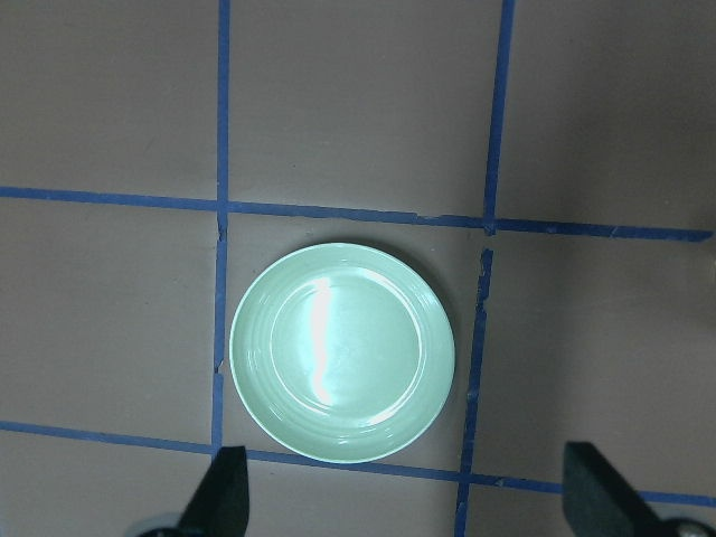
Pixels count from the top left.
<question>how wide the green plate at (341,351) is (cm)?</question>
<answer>roughly 20.5 cm</answer>
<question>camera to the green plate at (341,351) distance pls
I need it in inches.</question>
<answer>Looks like 19.0 in.</answer>
